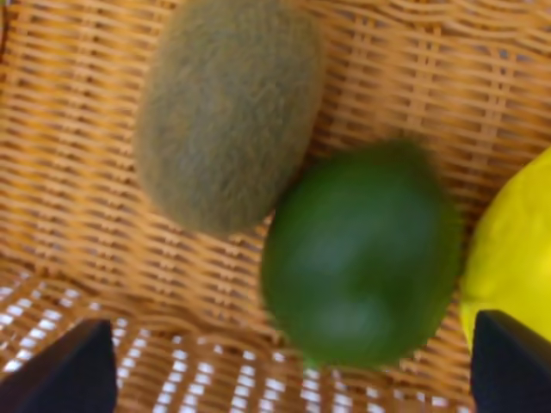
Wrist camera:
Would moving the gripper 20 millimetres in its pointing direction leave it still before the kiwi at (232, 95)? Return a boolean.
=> True
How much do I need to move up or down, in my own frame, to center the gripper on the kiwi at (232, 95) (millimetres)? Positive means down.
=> -46
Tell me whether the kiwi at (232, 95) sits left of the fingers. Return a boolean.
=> True
